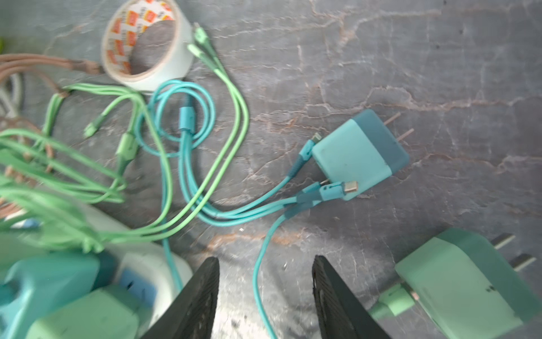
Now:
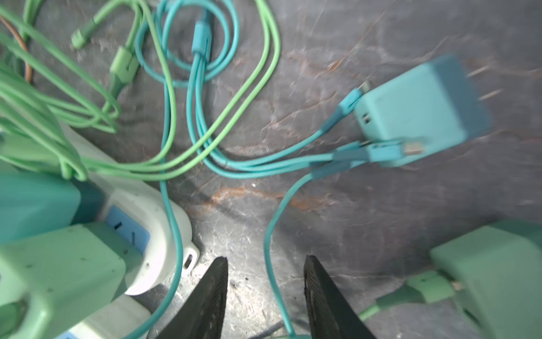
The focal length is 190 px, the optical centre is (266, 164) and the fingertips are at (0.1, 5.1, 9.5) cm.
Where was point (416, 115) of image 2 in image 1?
[352, 159]
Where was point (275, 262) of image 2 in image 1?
[267, 297]
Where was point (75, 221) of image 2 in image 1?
[95, 287]
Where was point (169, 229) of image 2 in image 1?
[172, 280]
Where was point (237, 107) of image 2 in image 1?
[220, 166]
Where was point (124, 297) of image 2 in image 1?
out of view
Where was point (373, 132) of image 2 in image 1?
[326, 174]
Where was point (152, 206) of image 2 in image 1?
[157, 262]
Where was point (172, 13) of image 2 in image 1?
[162, 101]
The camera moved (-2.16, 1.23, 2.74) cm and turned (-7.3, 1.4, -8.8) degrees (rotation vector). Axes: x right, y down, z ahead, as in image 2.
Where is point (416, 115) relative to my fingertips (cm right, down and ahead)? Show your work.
Same point in image 1: (352, 159)
Lens distortion: small
With the camera's turn undone = (352, 159) rotated by (7.3, -1.4, 8.8) degrees = (349, 148)
Disparity in x = 349 − 416 = -67 px
Pixels from centre = 349 − 266 = 83 px
Depth = (focal length × move right − pixels from centre × move ahead) ÷ disparity = (190 × (-2.16) − 83 × 2.74) ÷ (-67) = (-410.4 − 227.42) ÷ (-67) = -637.82 ÷ (-67) = 9.5 cm
Right of the camera ≈ 7.6 cm
Down from the camera ≈ -2.3 cm
Offset = (right, down, depth) − fingertips = (7.6, -2.3, 9.5) − (0.1, 5.1, 9.5) = (7.5, -7.4, 0.0) cm
Would closing now pinch that exact spot? no
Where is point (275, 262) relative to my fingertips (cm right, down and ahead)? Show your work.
Same point in image 1: (267, 297)
Lens distortion: small, but non-square pixels can throw off triangulation
Depth by eye ≈ 12.9 cm
Right of the camera ≈ 0.6 cm
Down from the camera ≈ 6.2 cm
Offset = (right, down, depth) − fingertips = (0.6, 6.2, 12.9) − (0.1, 5.1, 9.5) = (0.5, 1.1, 3.4) cm
Would closing now pinch that exact spot? no
